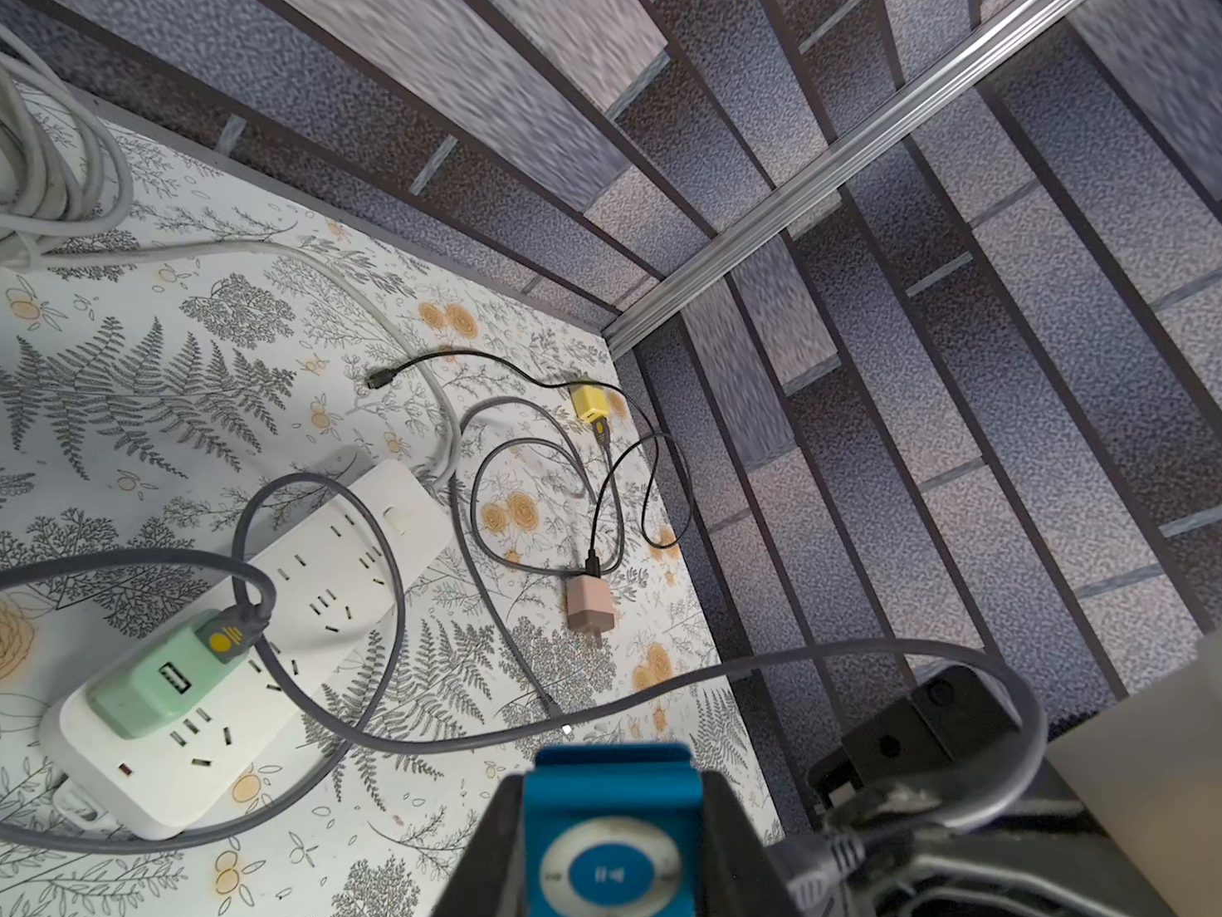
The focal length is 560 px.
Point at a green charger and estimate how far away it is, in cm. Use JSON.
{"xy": [157, 688], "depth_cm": 21.1}
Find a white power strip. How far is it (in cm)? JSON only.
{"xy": [151, 782], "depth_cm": 23.5}
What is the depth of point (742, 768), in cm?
63.9
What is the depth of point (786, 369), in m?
0.752
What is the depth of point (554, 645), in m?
0.491
